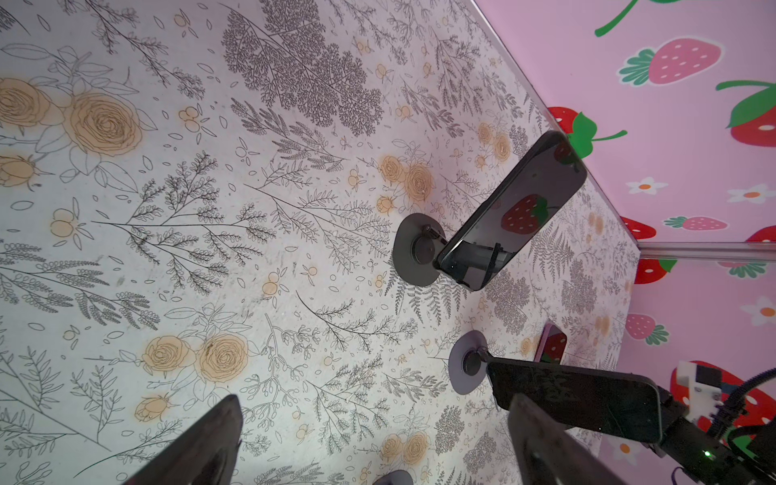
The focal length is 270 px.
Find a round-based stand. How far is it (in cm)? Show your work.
Pixel: (464, 362)
Endpoints: (465, 394), (468, 332)
Span in the image = sqrt((468 - 465)^2 + (394 - 332)^2) = 62 px
Physical span: about 8.1 cm
Distance = focal length * physical span / span in the image = 270 * 8.1 / 62 = 35.3 cm
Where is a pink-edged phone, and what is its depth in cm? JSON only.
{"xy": [551, 349], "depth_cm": 47.0}
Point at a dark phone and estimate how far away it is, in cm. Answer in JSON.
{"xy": [548, 176], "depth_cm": 23.5}
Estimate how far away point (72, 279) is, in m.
0.180
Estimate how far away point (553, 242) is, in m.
0.475
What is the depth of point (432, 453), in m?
0.352
